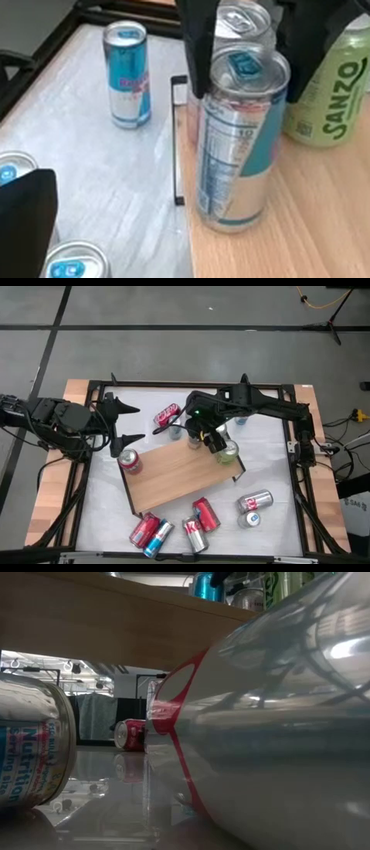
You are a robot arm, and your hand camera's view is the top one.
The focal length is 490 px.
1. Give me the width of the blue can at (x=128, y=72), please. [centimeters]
~4.8 centimeters
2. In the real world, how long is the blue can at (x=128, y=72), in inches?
~5.5 inches
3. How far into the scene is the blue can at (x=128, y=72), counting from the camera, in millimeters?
~589 millimeters
